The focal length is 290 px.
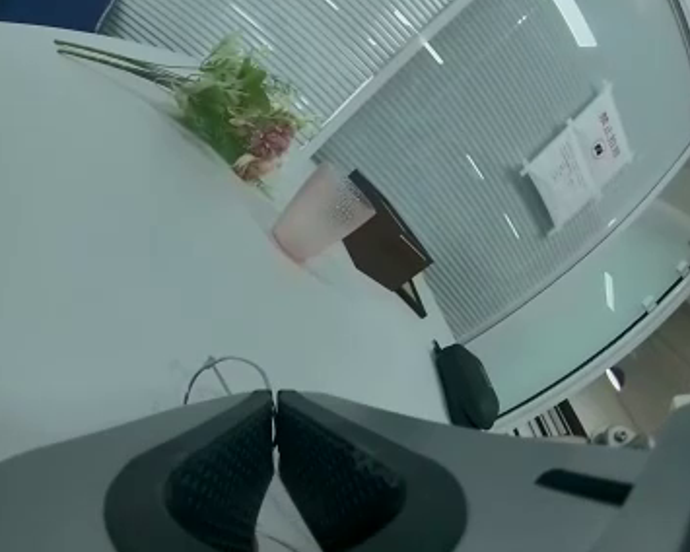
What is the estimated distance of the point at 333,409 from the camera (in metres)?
0.101

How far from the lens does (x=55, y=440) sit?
2.64 inches

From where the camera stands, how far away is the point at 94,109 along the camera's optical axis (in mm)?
178

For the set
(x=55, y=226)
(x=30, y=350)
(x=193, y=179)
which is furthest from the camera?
(x=193, y=179)

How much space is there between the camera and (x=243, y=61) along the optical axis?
30.8 centimetres

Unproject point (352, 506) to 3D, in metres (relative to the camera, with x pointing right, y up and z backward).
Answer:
(0.005, -0.062, -0.070)

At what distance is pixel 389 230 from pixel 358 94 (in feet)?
1.730

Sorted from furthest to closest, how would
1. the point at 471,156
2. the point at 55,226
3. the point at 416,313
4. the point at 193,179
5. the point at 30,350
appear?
the point at 471,156 > the point at 416,313 > the point at 193,179 > the point at 55,226 > the point at 30,350

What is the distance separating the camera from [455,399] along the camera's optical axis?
0.421 meters

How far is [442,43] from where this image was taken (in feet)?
2.362

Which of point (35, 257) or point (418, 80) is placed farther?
point (418, 80)

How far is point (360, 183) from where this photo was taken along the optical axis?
555 mm

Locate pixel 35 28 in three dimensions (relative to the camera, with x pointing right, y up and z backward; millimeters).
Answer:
(-341, 293, -147)

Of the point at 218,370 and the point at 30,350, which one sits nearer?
the point at 30,350

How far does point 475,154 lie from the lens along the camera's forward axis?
3.006ft

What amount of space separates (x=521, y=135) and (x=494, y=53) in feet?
0.916

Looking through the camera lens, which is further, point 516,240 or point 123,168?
point 516,240

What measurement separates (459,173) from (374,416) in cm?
100.8

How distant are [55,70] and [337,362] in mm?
397

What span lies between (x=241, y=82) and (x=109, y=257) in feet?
0.974

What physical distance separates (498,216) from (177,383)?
115.8 cm

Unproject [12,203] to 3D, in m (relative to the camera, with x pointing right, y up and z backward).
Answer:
(-0.168, 0.035, -0.087)

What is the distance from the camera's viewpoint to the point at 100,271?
12.0 centimetres
